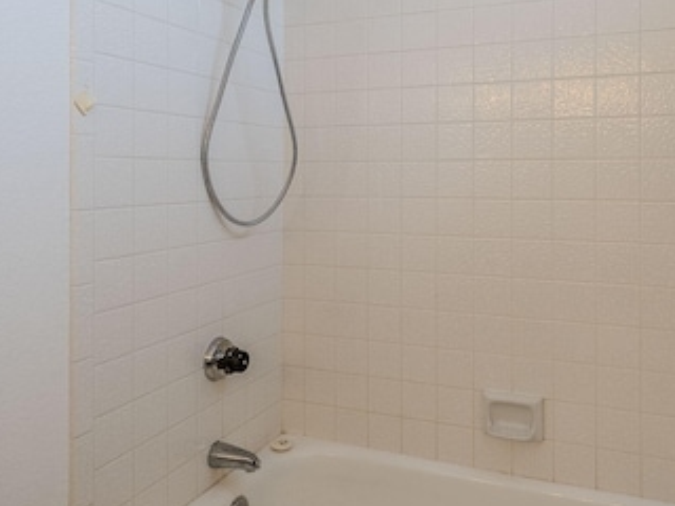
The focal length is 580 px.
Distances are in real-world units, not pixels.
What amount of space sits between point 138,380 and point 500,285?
0.92 metres

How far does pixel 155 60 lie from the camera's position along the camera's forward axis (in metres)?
1.32

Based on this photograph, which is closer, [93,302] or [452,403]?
[93,302]

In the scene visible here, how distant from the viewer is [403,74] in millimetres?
1625

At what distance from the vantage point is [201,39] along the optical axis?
1.45m

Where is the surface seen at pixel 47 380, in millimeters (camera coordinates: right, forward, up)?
(-520, 1160, -222)

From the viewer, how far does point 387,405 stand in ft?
5.86

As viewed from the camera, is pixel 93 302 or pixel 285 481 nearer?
pixel 93 302

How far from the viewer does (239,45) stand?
158 centimetres

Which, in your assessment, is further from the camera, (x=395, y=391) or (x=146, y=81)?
(x=395, y=391)

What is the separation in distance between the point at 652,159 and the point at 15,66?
1.39 m

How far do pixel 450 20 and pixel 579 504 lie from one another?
1.33m

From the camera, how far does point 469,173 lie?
5.19 feet

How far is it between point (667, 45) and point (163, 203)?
127 centimetres

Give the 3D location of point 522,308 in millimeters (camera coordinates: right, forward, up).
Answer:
(505, 1574, -146)

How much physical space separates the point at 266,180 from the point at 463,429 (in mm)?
908

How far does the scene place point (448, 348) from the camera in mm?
1679

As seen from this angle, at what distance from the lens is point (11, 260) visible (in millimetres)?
1068

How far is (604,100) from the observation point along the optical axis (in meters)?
1.40

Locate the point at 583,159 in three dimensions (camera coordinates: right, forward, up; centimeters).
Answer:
(64, 144, 24)

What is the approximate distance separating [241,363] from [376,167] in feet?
2.13
